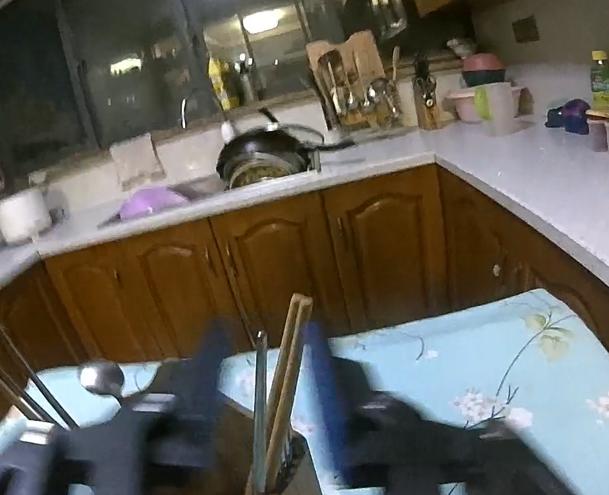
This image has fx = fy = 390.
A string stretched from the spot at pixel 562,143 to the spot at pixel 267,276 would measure 89.4 cm.
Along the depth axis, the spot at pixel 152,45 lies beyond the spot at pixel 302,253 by 34.5 cm.
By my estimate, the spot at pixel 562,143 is 80.2 cm from the camera.
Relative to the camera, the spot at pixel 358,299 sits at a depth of 116.4 cm.
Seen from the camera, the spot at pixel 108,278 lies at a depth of 115.8 cm.
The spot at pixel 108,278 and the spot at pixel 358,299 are 79.5 cm apart.
